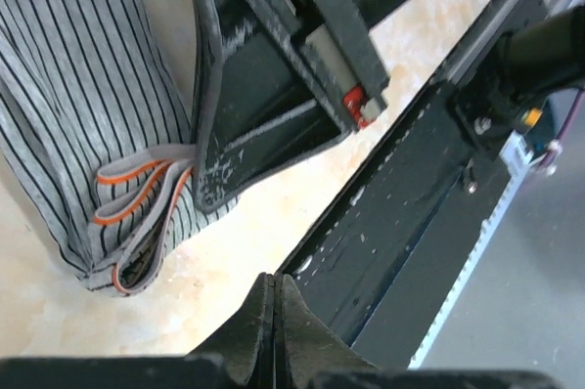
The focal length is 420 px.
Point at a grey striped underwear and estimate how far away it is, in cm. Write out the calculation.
Pixel: (53, 57)
Edge pixels: (4, 155), (161, 59)
Size in the image = sqrt((161 - 4)^2 + (155 - 59)^2) = 184 px
Actual size: about 8.7 cm
Distance from the camera = focal length * actual size / size in the image = 420 * 8.7 / 184 = 19.9 cm
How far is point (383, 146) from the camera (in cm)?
31.6
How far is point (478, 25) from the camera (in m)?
0.38
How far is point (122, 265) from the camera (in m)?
0.19
